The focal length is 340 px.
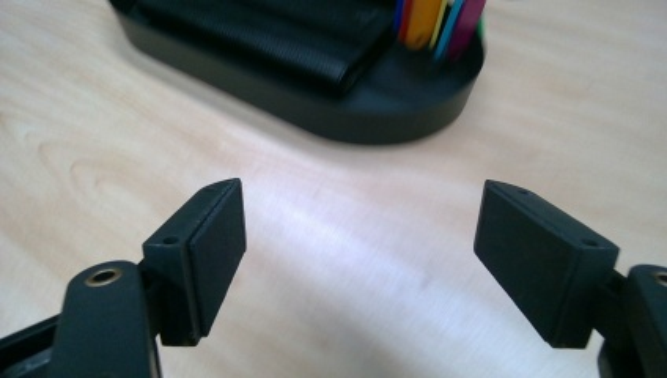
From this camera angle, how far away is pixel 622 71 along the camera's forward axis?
0.265 m

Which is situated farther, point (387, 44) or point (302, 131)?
point (387, 44)

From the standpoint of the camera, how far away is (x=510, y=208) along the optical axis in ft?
0.283

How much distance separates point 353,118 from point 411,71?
0.089 m

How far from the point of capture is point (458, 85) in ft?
0.773

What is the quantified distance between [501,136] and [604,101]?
9.5cm

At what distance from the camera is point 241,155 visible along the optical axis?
202 mm

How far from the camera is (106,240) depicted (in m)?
0.167

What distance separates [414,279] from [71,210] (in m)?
0.178

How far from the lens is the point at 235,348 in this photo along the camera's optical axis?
0.141 meters

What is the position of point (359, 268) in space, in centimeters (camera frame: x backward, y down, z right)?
(-16.4, 3.8, 1.3)

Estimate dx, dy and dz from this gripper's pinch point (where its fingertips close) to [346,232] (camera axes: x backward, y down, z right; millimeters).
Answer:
(-62, 16, -2)

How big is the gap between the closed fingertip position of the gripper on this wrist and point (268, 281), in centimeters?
7.0

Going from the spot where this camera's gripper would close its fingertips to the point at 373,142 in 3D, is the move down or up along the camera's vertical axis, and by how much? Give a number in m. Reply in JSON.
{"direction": "up", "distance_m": 0.034}

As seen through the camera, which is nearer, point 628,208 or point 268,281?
point 268,281

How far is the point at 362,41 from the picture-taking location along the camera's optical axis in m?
0.238

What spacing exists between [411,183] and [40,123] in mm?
231

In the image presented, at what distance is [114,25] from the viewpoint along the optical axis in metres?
0.276

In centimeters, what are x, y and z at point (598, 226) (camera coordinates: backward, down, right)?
(-18.2, 2.0, 14.3)

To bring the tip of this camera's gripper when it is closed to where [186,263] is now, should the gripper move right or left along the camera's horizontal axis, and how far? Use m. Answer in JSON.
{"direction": "left", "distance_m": 0.038}

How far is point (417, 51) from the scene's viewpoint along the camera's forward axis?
26.1 centimetres

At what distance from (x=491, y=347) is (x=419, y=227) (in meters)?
0.062

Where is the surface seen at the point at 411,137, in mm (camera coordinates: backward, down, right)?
(-207, -31, 47)

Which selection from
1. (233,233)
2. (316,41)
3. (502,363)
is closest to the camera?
(233,233)

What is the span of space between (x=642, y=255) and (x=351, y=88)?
188 mm

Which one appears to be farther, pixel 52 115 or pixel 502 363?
pixel 52 115

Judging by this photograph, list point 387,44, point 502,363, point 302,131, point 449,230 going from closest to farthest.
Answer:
point 502,363, point 449,230, point 302,131, point 387,44
